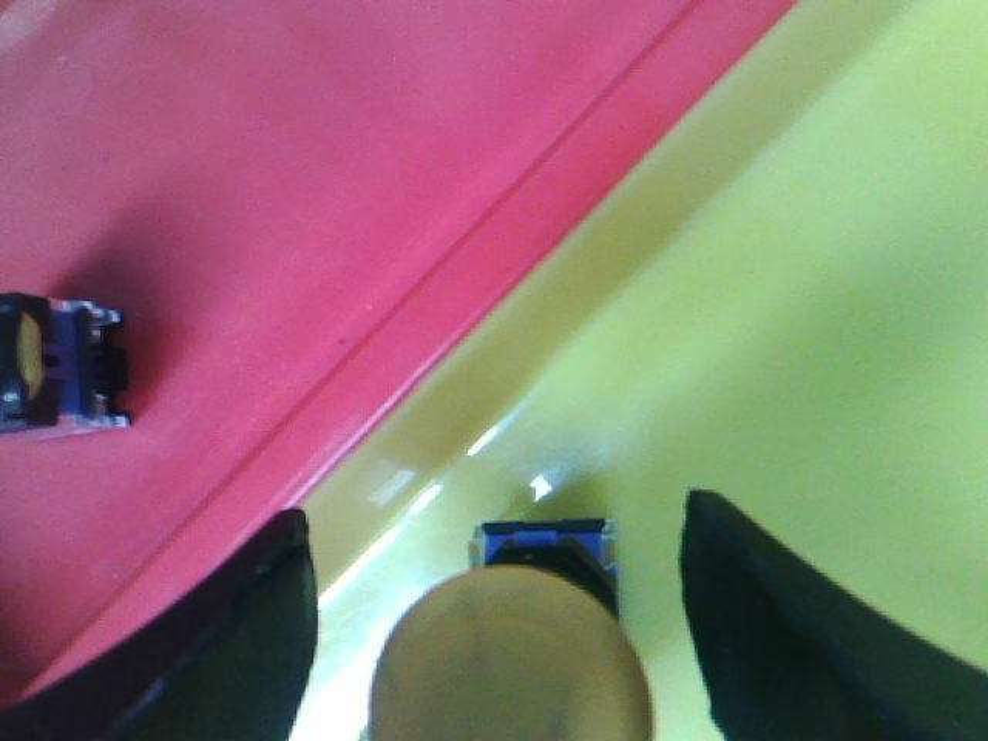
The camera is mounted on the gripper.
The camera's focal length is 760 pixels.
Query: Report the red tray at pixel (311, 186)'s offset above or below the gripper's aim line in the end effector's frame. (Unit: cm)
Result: 4.3 centimeters up
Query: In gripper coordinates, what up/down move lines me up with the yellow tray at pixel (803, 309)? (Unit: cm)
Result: 2.1 centimeters up
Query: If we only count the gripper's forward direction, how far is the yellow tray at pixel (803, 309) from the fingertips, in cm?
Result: 6.4 centimeters
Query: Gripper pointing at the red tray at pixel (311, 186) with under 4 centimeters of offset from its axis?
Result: no
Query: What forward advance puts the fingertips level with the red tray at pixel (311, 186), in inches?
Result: 3.7 inches
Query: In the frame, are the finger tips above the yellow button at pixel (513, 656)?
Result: yes
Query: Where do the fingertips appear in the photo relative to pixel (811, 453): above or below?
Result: below
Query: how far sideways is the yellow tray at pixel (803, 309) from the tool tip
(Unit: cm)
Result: 6.6 centimeters to the right
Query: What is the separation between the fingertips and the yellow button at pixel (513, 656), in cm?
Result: 1.9 centimeters
